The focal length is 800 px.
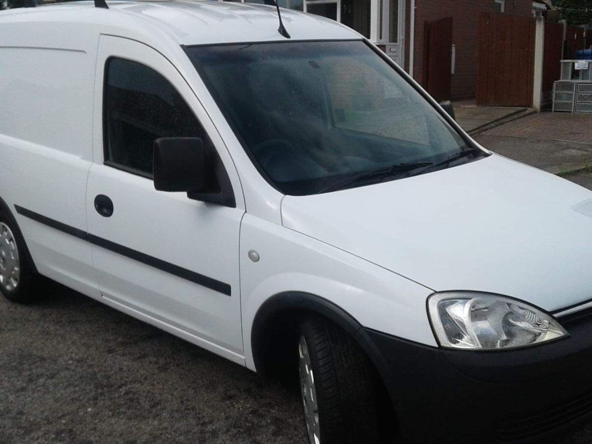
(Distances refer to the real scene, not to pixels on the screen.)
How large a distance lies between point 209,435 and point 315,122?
1569 mm

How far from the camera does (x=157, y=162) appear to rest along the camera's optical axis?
3.50m

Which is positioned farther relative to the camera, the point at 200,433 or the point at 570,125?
the point at 570,125

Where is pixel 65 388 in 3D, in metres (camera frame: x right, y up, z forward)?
(-1.24, -0.89, 4.31)

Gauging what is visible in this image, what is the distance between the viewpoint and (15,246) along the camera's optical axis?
5368 mm

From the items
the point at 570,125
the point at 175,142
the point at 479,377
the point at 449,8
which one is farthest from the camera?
the point at 449,8

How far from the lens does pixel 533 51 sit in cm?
1646

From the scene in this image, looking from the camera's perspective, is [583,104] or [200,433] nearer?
[200,433]

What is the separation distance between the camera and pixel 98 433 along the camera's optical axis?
3.79m

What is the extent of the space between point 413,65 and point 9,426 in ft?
50.2

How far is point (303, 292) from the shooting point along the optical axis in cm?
321

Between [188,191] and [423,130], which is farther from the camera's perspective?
[423,130]

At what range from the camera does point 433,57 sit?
18379mm

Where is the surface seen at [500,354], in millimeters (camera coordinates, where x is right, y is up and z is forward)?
(718, -466, 2802)

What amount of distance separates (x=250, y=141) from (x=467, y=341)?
141 centimetres

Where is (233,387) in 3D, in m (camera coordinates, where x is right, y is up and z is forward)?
(-0.33, -0.87, 4.25)

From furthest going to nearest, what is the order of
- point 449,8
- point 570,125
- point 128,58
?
point 449,8 → point 570,125 → point 128,58

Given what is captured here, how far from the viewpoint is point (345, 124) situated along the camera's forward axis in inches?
159

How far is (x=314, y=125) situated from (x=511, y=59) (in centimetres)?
1388

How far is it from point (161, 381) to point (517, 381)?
2.18 metres

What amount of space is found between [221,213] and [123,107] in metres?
1.04

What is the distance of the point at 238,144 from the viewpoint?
3622 millimetres

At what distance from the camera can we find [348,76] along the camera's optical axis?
14.2ft
